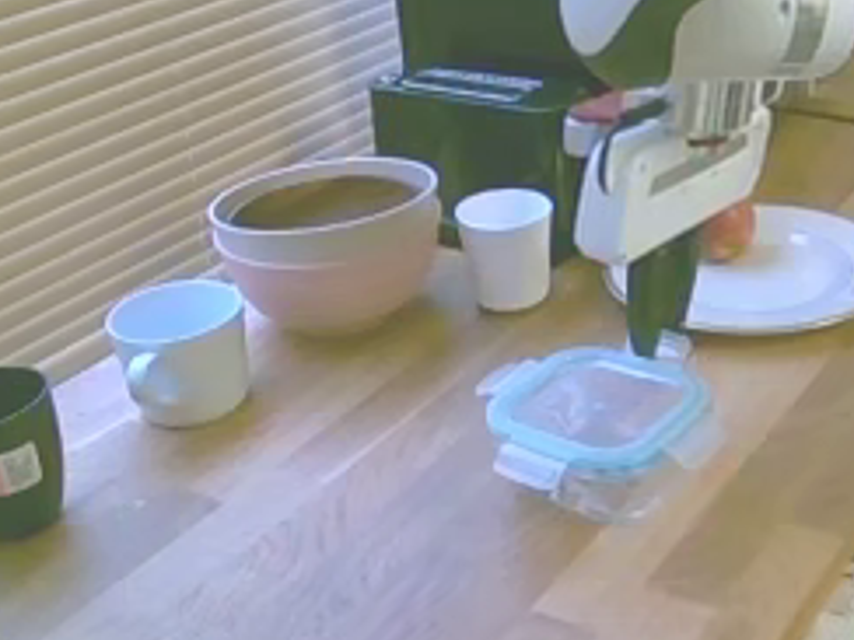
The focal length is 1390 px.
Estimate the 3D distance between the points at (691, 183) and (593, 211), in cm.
8.8
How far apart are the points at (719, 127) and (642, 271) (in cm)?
12.1
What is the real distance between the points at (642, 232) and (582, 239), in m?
0.039
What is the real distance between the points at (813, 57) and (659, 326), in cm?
25.1
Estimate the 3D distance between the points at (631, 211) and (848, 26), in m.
0.174
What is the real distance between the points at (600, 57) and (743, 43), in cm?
7.9
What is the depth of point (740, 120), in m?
0.888
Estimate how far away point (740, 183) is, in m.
0.980
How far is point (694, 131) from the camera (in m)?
0.876
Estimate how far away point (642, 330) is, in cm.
97.4
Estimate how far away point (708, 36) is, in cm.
74.0
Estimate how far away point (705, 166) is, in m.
0.930
